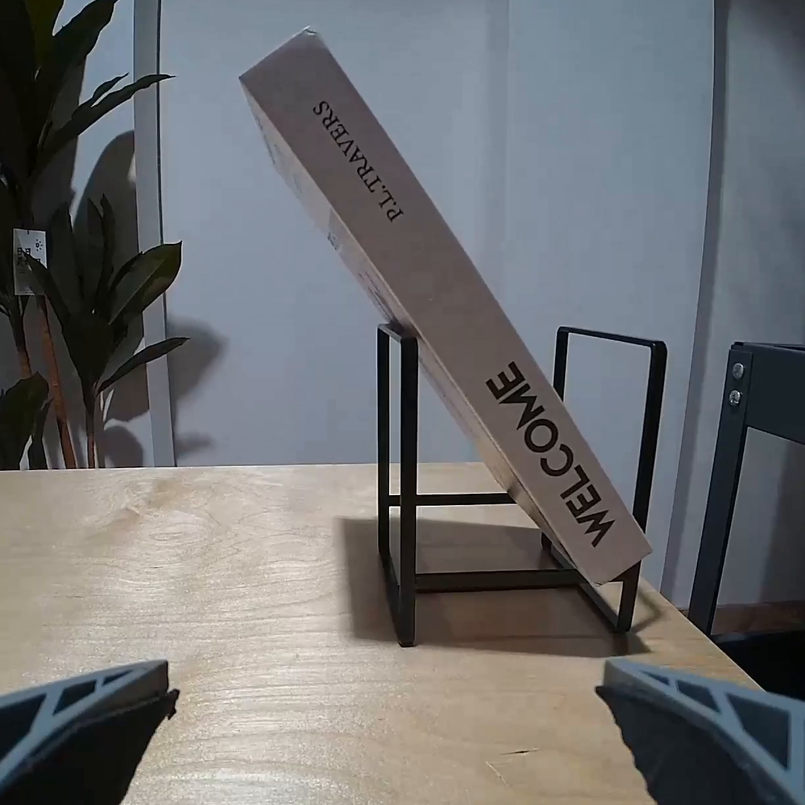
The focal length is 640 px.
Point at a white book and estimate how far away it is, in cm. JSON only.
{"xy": [337, 159], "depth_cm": 21.4}
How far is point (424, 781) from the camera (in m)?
0.214
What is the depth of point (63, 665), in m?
0.274
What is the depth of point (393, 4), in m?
1.412
